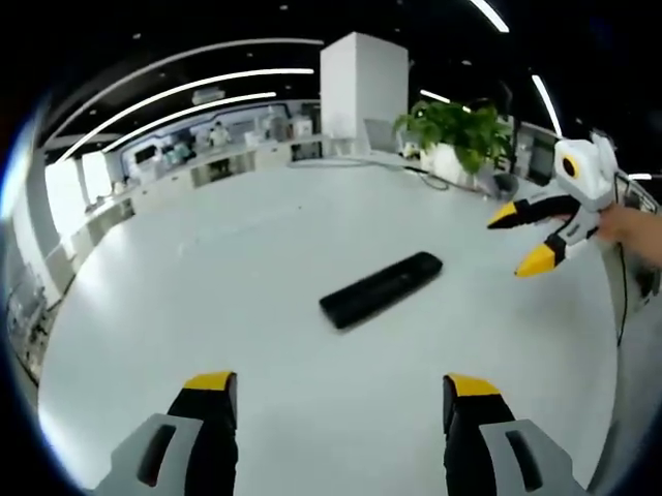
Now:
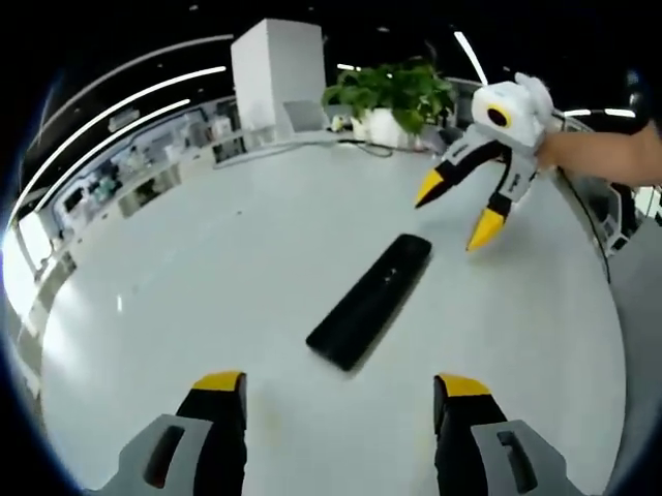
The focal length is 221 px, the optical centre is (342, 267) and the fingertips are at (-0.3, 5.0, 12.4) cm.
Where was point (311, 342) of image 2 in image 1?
[324, 303]
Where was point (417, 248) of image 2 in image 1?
[432, 266]
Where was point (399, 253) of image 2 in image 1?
[415, 264]
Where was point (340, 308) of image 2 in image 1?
[358, 285]
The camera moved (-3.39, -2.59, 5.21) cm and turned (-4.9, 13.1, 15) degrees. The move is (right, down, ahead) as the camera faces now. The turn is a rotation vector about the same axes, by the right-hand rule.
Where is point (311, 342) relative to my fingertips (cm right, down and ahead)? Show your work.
Same point in image 1: (324, 303)
Lens distortion: small
Corrected for the turn = (324, 303) rotated by (4.9, -13.1, -15) degrees = (280, 295)
Disparity in y = 295 − 342 = -47 px
Pixels from centre = 295 − 267 = 28 px
Depth = (focal length × move down − pixels from centre × move ahead) / disparity = (221 × (-2.59) − 28 × 5.21) / (-47) = (-572.39 − 145.88) / (-47) = -718.27 / (-47) = 15.3 cm
Right of the camera ≈ -2.3 cm
Down from the camera ≈ 5.5 cm
From the fingertips = (right, down, depth) − fingertips = (-2.3, 5.5, 15.3) − (-0.3, 5.0, 12.4) = (-2.0, 0.5, 2.9) cm
If I closed now, would that point be between the fingertips? no
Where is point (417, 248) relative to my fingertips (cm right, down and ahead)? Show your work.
Same point in image 1: (432, 266)
Lens distortion: small
Corrected for the turn = (432, 266) rotated by (4.9, -13.1, -15) degrees = (373, 232)
Disparity in x = 373 − 417 = -44 px
Pixels from centre = 373 − 342 = 31 px
Depth = (focal length × move right − pixels from centre × move ahead) / disparity = (221 × (-3.39) − 31 × 5.21) / (-44) = (-749.19 − 161.51) / (-44) = -910.7 / (-44) = 20.7 cm
Right of the camera ≈ 7.3 cm
Down from the camera ≈ -1.9 cm
From the fingertips = (right, down, depth) − fingertips = (7.3, -1.9, 20.7) − (-0.3, 5.0, 12.4) = (7.6, -6.9, 8.3) cm
If I closed now, would that point be between the fingertips? no
